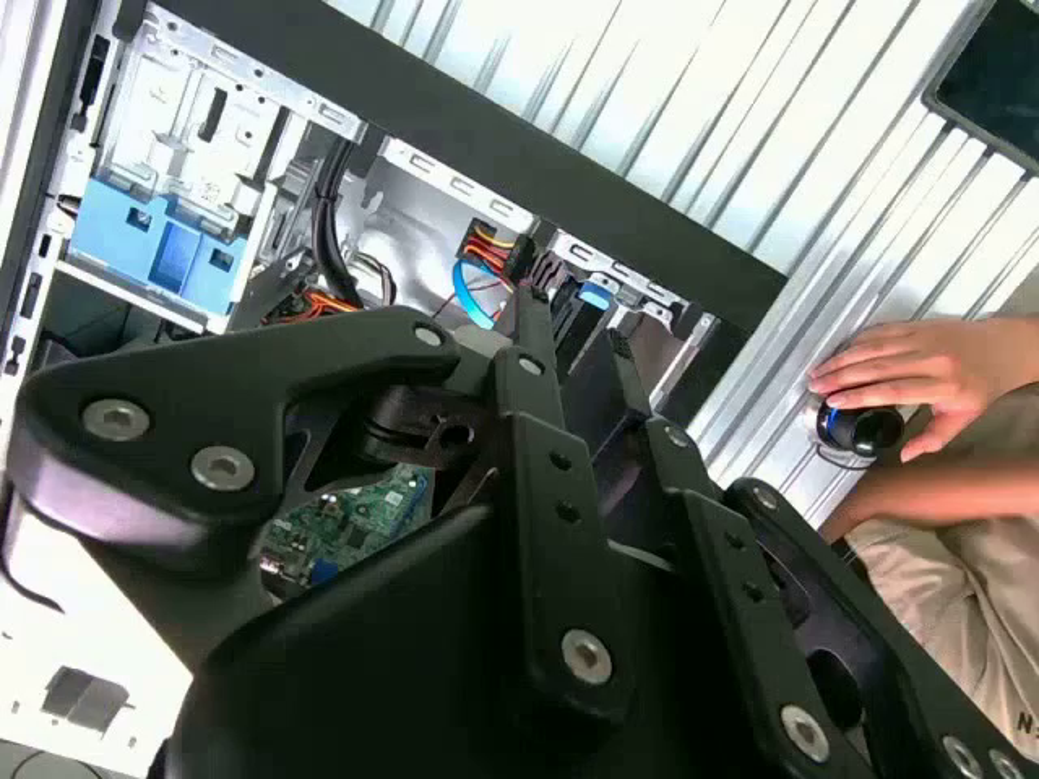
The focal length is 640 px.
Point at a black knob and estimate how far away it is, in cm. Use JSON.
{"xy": [864, 430], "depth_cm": 37.0}
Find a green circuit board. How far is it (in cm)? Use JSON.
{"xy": [330, 534], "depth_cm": 42.7}
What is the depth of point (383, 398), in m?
0.11
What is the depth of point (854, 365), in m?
0.36
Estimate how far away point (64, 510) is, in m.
0.07
